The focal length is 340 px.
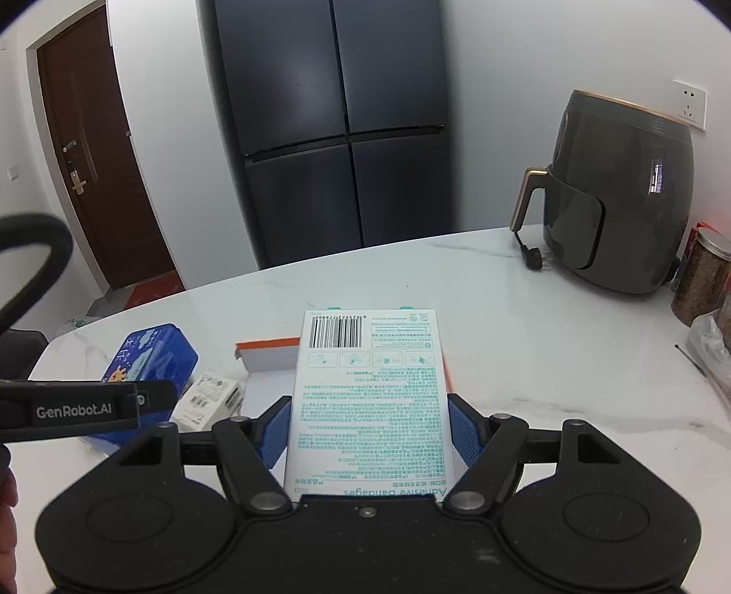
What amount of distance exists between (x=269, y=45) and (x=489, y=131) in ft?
2.713

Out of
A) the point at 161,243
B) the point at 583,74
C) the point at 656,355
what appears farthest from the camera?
the point at 161,243

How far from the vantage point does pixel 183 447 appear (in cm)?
8.0

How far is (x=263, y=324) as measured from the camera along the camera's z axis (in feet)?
1.567

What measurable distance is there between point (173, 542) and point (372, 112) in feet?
4.382

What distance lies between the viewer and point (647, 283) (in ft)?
1.324

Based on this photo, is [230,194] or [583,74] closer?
[583,74]

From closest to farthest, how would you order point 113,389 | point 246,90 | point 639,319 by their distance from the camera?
point 113,389, point 639,319, point 246,90

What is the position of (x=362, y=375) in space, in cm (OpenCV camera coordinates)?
(-0.2, 2.2, 13.8)

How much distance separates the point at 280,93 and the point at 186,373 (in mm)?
1167

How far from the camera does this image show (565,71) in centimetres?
56.6

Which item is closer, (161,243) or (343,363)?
(343,363)

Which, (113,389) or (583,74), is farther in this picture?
(583,74)

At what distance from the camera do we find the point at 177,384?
0.181 meters

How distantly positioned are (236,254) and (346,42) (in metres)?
0.930

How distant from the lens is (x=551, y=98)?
2.166 ft

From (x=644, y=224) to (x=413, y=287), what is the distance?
1.202ft

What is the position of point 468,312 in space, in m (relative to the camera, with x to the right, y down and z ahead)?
(0.135, -0.013, 0.450)

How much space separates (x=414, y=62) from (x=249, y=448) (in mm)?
1372

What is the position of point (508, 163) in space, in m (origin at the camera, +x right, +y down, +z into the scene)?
(0.463, -0.524, 0.974)

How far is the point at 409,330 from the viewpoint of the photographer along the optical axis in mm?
152

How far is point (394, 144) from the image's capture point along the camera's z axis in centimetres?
118.6

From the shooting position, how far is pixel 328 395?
13.3 centimetres
